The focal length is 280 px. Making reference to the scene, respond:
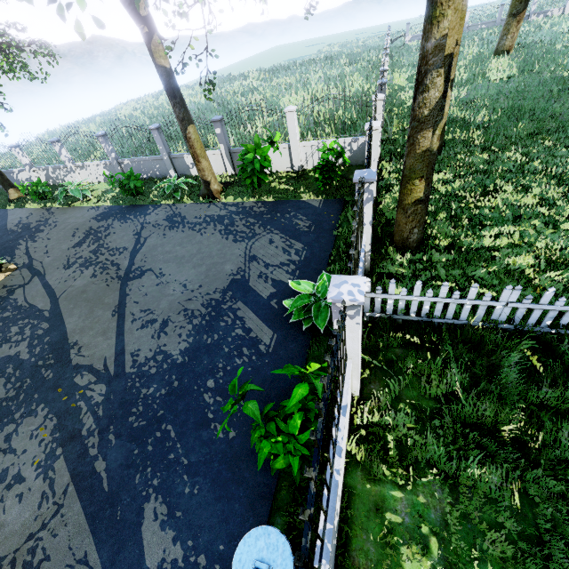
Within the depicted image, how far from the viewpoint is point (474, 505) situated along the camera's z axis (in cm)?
374

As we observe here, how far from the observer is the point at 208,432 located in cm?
503

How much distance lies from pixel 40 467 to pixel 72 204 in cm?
1405

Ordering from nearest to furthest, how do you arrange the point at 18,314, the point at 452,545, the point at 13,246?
the point at 452,545 → the point at 18,314 → the point at 13,246

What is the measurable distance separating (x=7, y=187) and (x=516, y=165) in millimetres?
24408

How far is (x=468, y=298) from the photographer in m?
5.12

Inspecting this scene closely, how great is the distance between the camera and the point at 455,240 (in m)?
6.96

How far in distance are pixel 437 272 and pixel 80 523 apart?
801 cm

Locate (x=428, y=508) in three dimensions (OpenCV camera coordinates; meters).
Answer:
(1.94, 3.03, 3.84)

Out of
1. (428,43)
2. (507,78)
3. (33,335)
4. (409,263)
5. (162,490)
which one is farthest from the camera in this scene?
(507,78)

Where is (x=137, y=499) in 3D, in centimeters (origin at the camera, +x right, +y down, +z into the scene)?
(-231, 337, 446)

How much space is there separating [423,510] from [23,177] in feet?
81.6

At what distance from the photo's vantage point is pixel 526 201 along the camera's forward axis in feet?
25.7

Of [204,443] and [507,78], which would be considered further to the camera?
[507,78]

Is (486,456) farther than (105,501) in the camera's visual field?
No

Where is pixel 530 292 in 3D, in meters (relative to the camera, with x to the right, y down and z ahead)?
(4.78, 0.16, 5.53)

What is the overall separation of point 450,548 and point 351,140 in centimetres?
1203

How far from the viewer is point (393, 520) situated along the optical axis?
12.5 ft

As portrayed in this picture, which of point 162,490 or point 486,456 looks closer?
point 486,456

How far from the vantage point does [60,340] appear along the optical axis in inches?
291

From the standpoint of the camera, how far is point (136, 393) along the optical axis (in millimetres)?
5863

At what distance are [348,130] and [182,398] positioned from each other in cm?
1313

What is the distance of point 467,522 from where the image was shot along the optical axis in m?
3.69
